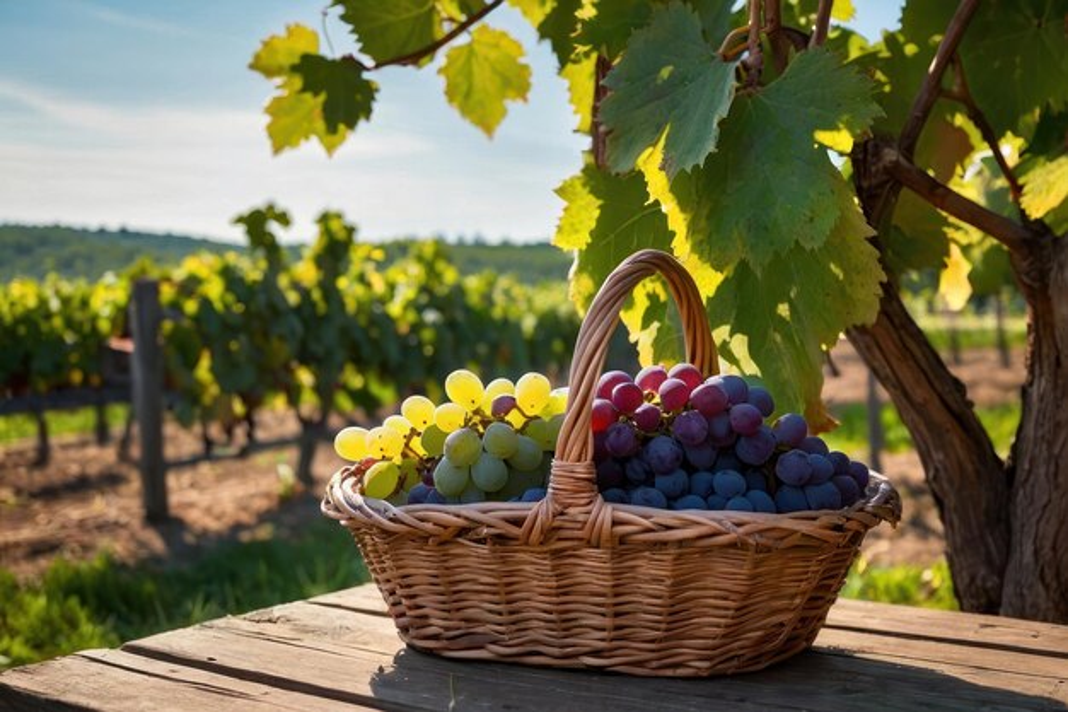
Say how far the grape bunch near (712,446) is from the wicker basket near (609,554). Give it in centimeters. ~11.4 centimeters
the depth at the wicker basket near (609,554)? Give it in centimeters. The camera is 130.9 centimeters from the wicker basket near (609,554).
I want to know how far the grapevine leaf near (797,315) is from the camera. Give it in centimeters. Looks like 145.8 centimeters.
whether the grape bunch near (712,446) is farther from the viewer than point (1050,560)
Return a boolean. false
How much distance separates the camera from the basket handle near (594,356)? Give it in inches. Looks like 51.4 inches.
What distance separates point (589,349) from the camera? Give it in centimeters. The depth is 130.9 centimeters.
